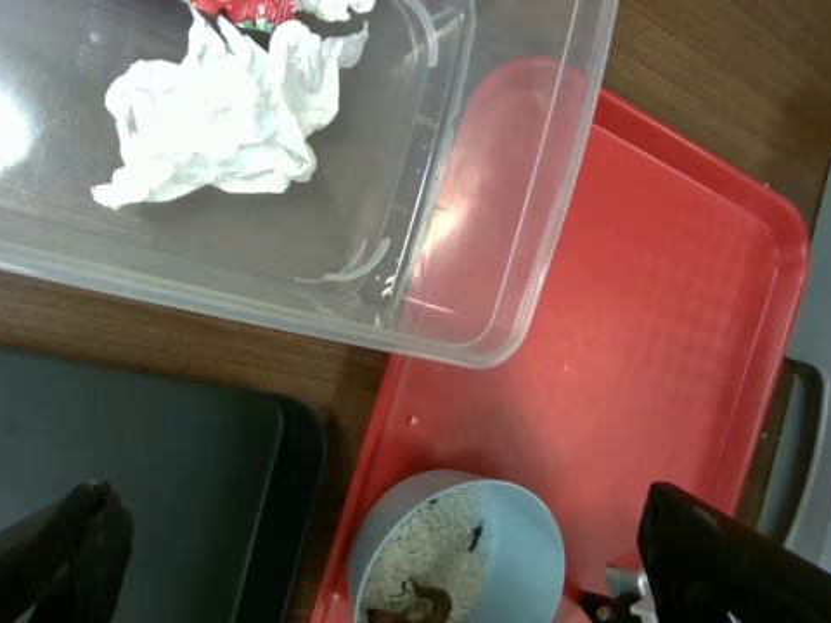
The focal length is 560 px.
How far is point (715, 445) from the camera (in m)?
0.406
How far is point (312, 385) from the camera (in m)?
0.283
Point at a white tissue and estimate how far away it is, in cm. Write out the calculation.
Position in the image: (220, 113)
Edge pixels: (106, 106), (323, 124)
Size in the image = sqrt((323 - 106)**2 + (124 - 106)**2) = 218 px
Actual size ~ 8.6 cm
Distance = focal length * actual size / size in the image = 560 * 8.6 / 218 = 22.1 cm
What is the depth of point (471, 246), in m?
0.232
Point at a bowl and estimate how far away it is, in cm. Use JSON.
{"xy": [525, 568], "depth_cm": 31.6}
